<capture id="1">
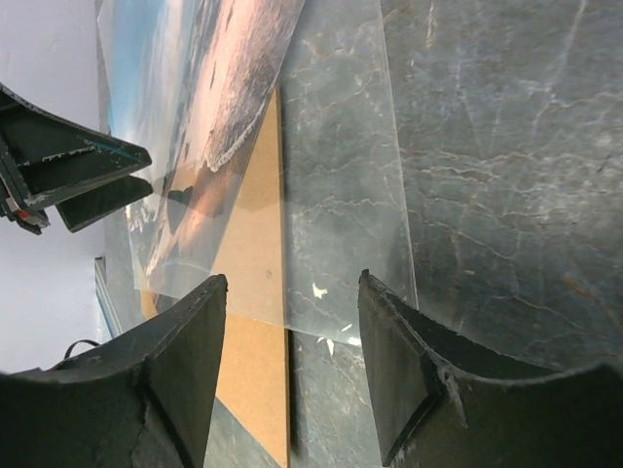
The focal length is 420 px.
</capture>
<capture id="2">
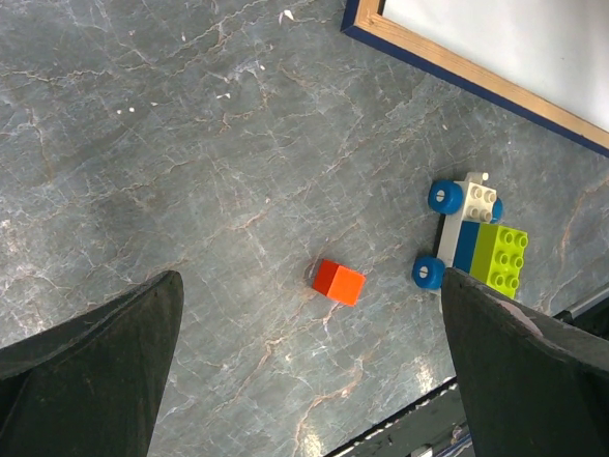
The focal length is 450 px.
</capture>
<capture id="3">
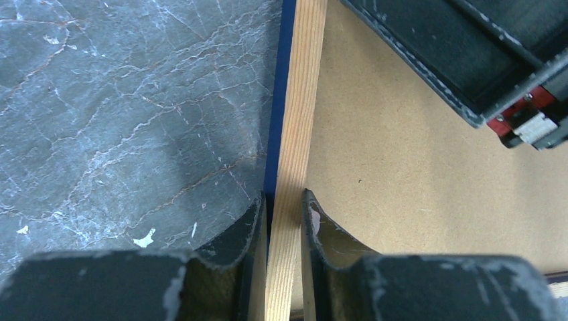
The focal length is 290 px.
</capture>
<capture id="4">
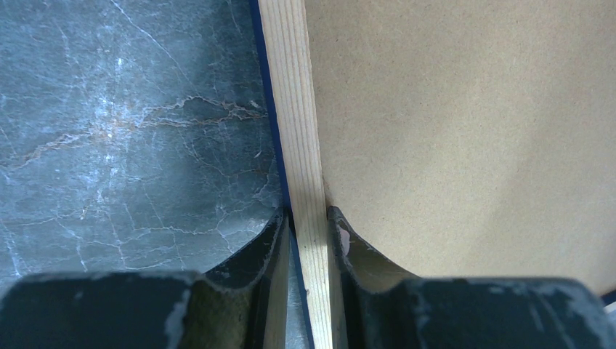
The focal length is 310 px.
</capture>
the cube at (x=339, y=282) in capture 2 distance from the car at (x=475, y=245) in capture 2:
11.2 cm
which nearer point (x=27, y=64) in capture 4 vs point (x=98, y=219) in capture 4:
point (x=27, y=64) in capture 4
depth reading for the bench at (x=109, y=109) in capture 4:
11.0 cm
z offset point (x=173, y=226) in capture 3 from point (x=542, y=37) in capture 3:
5.0 cm
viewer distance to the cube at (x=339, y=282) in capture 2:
31.8 cm
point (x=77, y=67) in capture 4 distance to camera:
10.2 cm
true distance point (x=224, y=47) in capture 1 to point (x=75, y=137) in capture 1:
12.2 cm
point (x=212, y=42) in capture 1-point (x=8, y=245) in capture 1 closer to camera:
point (x=212, y=42) in capture 1
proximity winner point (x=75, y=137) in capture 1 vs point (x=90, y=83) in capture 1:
point (x=75, y=137) in capture 1
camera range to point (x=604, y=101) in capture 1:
9.6 cm
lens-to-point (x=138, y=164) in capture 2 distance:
27.4 cm
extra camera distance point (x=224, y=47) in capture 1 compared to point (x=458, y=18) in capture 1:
10.8 cm
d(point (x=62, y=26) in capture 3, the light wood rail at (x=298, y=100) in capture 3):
9.9 cm
